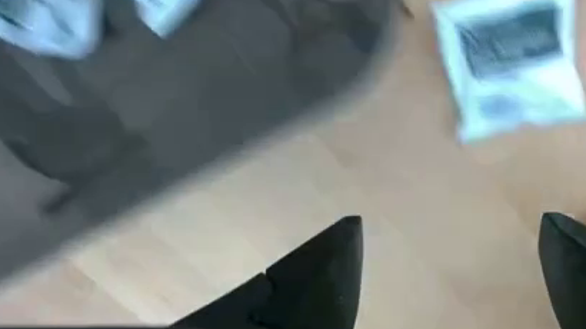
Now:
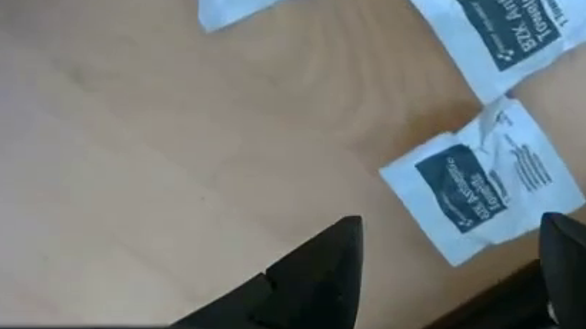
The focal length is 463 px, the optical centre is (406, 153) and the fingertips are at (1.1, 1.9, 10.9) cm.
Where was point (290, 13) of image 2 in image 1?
[527, 136]
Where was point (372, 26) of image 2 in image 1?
[579, 150]
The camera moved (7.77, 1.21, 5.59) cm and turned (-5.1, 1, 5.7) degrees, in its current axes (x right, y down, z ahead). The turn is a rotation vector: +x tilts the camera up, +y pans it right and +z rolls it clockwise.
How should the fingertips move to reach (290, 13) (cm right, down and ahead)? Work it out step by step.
Same point in image 1: (527, 136)
Lens distortion: small
Without the rotation = (527, 136) rotated by (5.1, -1, -5.7) degrees = (515, 83)
Disparity in x = 515 - 290 = 225 px
Pixels from centre = 515 - 406 = 109 px
Depth = (focal length · move right - pixels from centre · move ahead) / disparity = (463 · 7.77 - 109 · 5.59) / 225 = (3597.51 - 609.31) / 225 = 2988.2 / 225 = 13.3 cm
Right of the camera = (x - centre x) · depth / focal length = (290 - 406) · 13.3 / 463 = -3.3 cm
Down from the camera = (y - centre y) · depth / focal length = (13 - 153) · 13.3 / 463 = -4.0 cm
Offset = (right, down, depth) - fingertips = (-3.3, -4.0, 13.3) - (1.1, 1.9, 10.9) = (-4.4, -5.9, 2.4) cm
Between the fingers? no
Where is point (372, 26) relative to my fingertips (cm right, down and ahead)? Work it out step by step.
Same point in image 1: (579, 150)
Lens distortion: small
Without the rotation = (579, 150) rotated by (5.1, -1, -5.7) degrees = (568, 92)
Disparity in x = 568 - 372 = 196 px
Pixels from centre = 568 - 406 = 162 px
Depth = (focal length · move right - pixels from centre · move ahead) / disparity = (463 · 7.77 - 162 · 5.59) / 196 = (3597.51 - 905.58) / 196 = 2691.93 / 196 = 13.7 cm
Right of the camera = (x - centre x) · depth / focal length = (372 - 406) · 13.7 / 463 = -1.0 cm
Down from the camera = (y - centre y) · depth / focal length = (26 - 153) · 13.7 / 463 = -3.8 cm
Offset = (right, down, depth) - fingertips = (-1.0, -3.8, 13.7) - (1.1, 1.9, 10.9) = (-2.1, -5.7, 2.8) cm
Between the fingers? no
